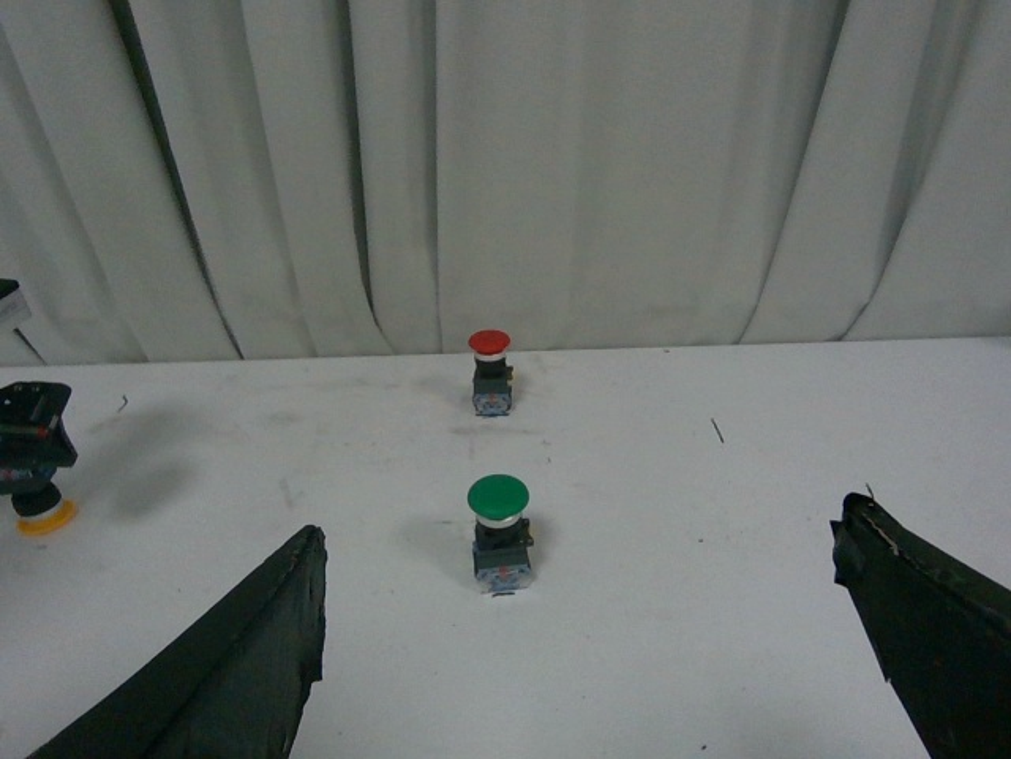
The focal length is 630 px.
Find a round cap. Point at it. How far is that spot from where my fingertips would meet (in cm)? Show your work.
Where the fingertips would meet: at (555, 528), depth ~ 10.0 cm
Round cap: at (490, 340), depth ~ 57.4 cm
Ahead = object depth - fingertip depth = 57.4 - 10.0 = 47.4 cm
Right of the fingertips ~ -2.3 cm
Down from the fingertips ~ -6.5 cm
Straight-line distance = sqrt(ahead**2 + right**2 + down**2) = sqrt(47.4**2 + (-2.3)**2 + (-6.5)**2) = 47.9 cm
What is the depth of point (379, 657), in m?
0.38
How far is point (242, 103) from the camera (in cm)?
55.6
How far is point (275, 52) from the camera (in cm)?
51.9
